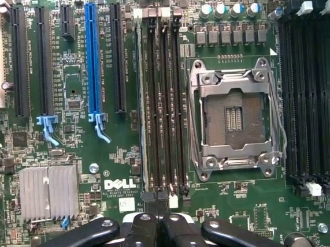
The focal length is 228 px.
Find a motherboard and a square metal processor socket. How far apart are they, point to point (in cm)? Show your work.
Motherboard: at (76, 85), depth: about 19.3 cm
Square metal processor socket: at (232, 117), depth: about 19.3 cm
Difference in the image plane: about 13.6 cm
Depth difference = 19.3 - 19.3 = 0.0 cm
Distance = sqrt(difference in the image plane^2 + depth difference^2) = sqrt(13.6^2 + 0.0^2) = 13.6 cm
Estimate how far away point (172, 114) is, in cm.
19.2
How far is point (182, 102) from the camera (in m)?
0.193
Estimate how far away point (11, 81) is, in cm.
19.2
